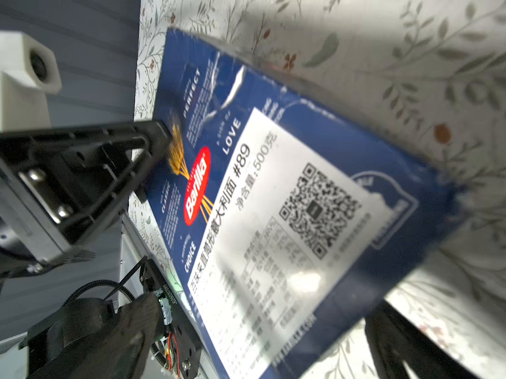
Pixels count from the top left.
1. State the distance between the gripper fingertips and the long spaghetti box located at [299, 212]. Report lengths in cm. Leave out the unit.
4.6
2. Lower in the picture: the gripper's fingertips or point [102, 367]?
point [102, 367]
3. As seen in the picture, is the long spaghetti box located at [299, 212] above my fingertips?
yes
